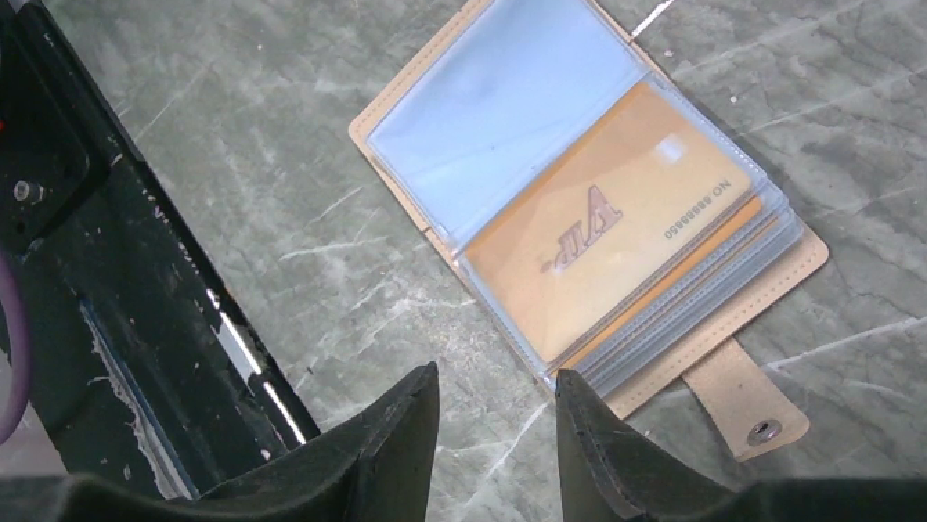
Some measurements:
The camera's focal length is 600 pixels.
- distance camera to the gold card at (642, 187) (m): 0.193
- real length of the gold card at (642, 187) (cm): 8.7
